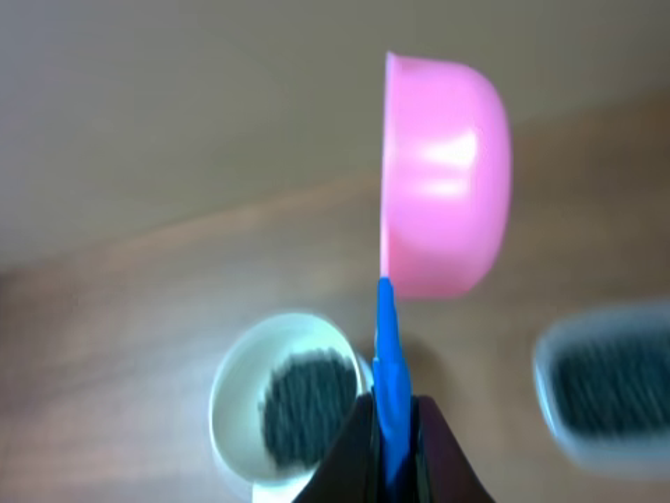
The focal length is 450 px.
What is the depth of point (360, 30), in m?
0.46
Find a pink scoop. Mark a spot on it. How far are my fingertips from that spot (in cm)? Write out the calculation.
Where the fingertips would meet: at (396, 417), depth ~ 9.5 cm
Pink scoop: at (447, 139), depth ~ 12.9 cm
Forward = object depth - fingertip depth = 12.9 - 9.5 = 3.4 cm
Right of the fingertips ~ 1.4 cm
Down from the fingertips ~ -6.7 cm
Total distance = sqrt(forward**2 + right**2 + down**2) = sqrt(3.4**2 + 1.4**2 + (-6.7)**2) = 7.6 cm
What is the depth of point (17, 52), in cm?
45.3
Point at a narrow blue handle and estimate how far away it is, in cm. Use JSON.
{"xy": [391, 368], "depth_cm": 8.0}
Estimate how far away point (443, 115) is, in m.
0.13
